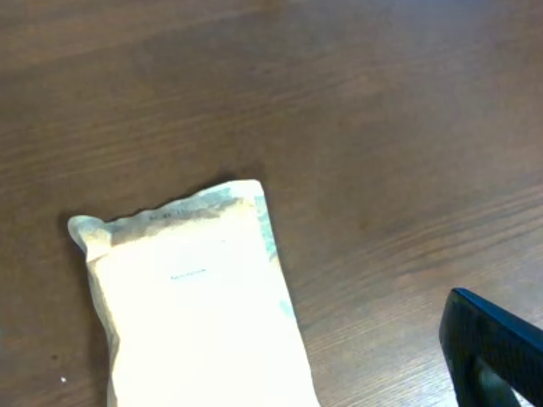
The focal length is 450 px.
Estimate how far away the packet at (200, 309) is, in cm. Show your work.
Real size ≈ 13.5 cm
Edges: (107, 331), (286, 290)
Size in the image = √((286 − 107)² + (331 − 290)²) = 184 px
Depth = focal length × real size / size in the image = 450 × 13.5 / 184 = 33.0 cm
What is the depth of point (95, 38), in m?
0.389
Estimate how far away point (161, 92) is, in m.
0.386
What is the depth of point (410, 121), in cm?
41.6
